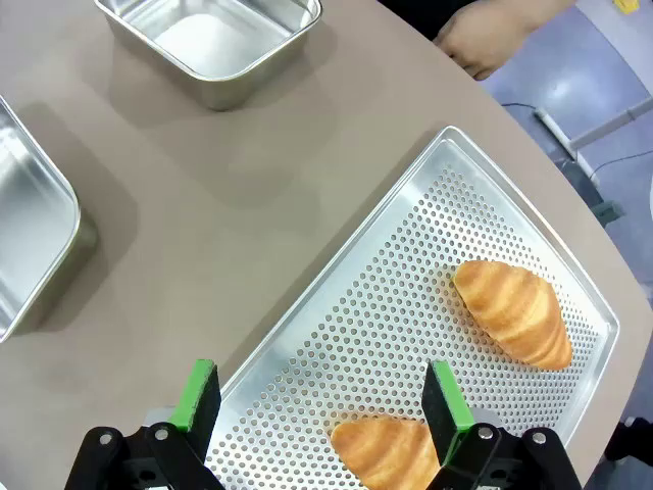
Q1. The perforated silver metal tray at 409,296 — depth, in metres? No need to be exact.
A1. 0.28 metres

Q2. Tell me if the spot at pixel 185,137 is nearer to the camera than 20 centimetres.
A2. No

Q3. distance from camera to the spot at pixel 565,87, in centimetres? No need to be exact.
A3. 162 centimetres

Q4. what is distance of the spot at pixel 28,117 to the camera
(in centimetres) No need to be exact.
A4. 24 centimetres

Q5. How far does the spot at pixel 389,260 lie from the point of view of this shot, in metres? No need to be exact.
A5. 0.28 metres

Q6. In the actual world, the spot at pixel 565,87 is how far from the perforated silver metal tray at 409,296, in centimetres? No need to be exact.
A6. 209 centimetres

